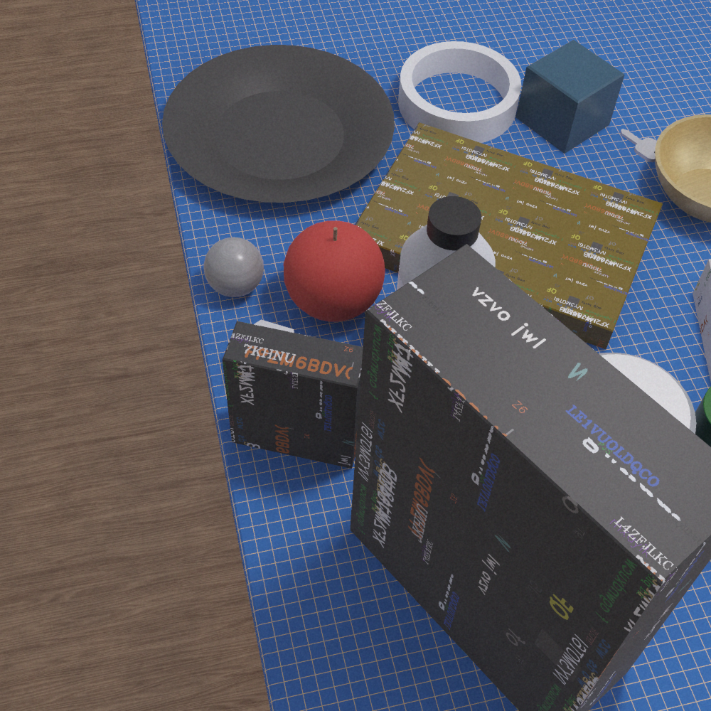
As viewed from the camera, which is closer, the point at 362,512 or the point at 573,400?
the point at 573,400

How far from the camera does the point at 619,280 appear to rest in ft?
2.29

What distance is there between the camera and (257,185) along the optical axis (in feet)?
2.46

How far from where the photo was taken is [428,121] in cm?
79.1

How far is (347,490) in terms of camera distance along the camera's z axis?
62.2cm

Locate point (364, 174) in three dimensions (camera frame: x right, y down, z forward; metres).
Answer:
(0.006, -0.130, 0.751)

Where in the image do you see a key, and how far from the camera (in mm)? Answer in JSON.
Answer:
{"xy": [641, 146], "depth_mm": 802}

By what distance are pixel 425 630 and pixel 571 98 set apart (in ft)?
1.32

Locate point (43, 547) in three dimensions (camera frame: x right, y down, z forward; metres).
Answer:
(-0.478, 0.295, 1.596)

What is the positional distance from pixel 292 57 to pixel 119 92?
4.876 ft

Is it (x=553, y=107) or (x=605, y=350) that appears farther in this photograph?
(x=553, y=107)

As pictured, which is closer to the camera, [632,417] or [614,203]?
[632,417]

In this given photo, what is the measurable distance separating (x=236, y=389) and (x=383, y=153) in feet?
0.85

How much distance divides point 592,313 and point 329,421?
0.20 m

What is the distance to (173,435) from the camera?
1721mm

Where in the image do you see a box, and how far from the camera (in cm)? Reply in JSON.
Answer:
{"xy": [522, 485], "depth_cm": 41.3}

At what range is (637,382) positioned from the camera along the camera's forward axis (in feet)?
1.77

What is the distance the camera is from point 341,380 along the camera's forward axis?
22.06 inches

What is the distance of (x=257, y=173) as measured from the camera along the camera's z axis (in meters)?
0.77
